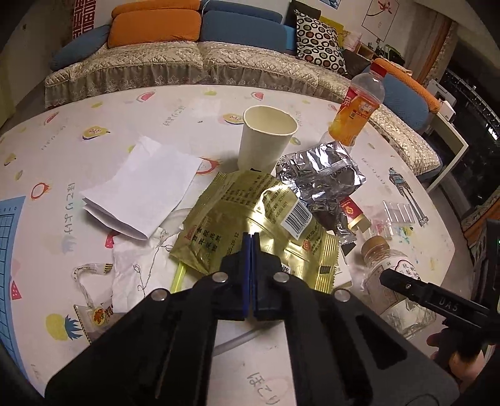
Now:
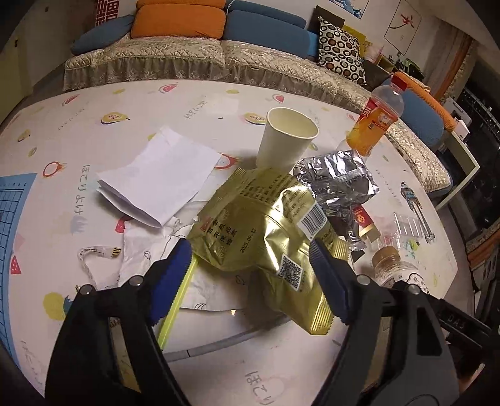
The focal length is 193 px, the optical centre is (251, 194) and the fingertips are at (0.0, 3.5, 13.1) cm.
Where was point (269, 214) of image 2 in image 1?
[250, 217]
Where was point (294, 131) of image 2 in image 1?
[272, 129]
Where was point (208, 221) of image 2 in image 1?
[192, 229]
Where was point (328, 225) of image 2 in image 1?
[314, 222]
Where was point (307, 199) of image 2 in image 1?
[289, 197]
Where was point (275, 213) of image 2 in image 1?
[257, 215]
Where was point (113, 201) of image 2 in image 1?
[99, 217]
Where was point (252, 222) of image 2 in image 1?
[234, 226]
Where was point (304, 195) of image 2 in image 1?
[285, 194]
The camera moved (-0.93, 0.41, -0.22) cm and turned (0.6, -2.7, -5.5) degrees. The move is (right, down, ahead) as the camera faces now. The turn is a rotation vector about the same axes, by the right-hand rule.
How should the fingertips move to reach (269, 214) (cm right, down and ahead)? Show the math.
Same point in image 1: (250, 217)
Lens distortion: small
With the camera's turn undone = (250, 217) rotated by (-0.6, 2.7, 5.5) degrees = (257, 219)
Disparity in x = 257 - 269 = -12 px
Pixels from centre = 257 - 251 = 6 px
Depth = (focal length * move right - pixels from centre * move ahead) / disparity = (193 * (-0.93) - 6 * (-0.22)) / (-12) = (-179.49 - (-1.32)) / (-12) = -178.17 / (-12) = 14.8 cm
Right of the camera = (x - centre x) * depth / focal length = (269 - 251) * 14.8 / 193 = 1.4 cm
Down from the camera = (y - centre y) * depth / focal length = (214 - 194) * 14.8 / 193 = 1.5 cm
From the fingertips = (right, down, depth) - fingertips = (1.4, 1.5, 14.8) - (0.0, 3.5, 13.1) = (1.4, -2.0, 1.7) cm
Is that point where the fingertips would close? no
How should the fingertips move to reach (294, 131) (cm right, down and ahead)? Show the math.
Same point in image 1: (272, 129)
Lens distortion: small
With the camera's turn undone = (272, 129) rotated by (-0.6, 2.7, 5.5) degrees = (287, 134)
Disparity in x = 287 - 294 = -7 px, too small to triangulate
Depth ~ 25.7 cm
Right of the camera ~ 6.1 cm
Down from the camera ~ -8.9 cm
From the fingertips = (right, down, depth) - fingertips = (6.1, -8.9, 25.7) - (0.0, 3.5, 13.1) = (6.1, -12.4, 12.6) cm
Is that point where the fingertips would close? no
